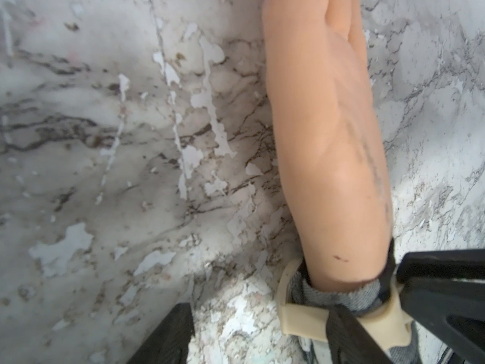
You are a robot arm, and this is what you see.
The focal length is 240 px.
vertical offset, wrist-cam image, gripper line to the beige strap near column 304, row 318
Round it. 1 cm down
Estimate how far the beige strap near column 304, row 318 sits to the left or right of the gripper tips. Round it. 2 cm right
